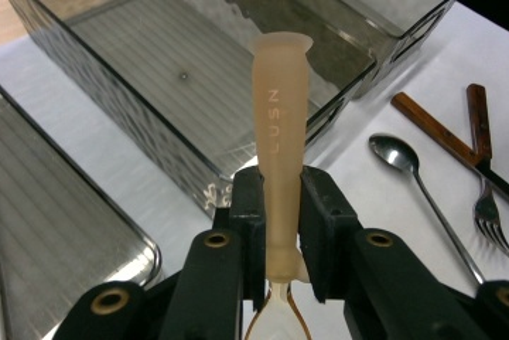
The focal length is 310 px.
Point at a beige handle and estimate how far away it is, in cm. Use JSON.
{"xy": [280, 67], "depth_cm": 7.8}
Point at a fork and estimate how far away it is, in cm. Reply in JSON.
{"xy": [487, 216], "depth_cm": 26.3}
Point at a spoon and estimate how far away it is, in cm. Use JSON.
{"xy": [392, 150], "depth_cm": 27.7}
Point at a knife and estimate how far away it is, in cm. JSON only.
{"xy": [471, 159], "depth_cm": 28.0}
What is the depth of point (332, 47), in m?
0.240
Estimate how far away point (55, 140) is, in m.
0.234
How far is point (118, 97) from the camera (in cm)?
20.0
